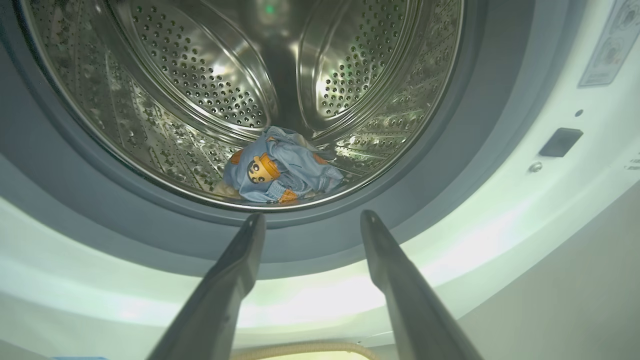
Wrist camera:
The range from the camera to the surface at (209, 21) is 33 centimetres.
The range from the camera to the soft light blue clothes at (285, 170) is 29 centimetres.
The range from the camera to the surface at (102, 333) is 22 centimetres.
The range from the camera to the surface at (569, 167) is 15 centimetres.
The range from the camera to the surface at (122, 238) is 17 centimetres.
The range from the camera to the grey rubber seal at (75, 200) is 15 centimetres.
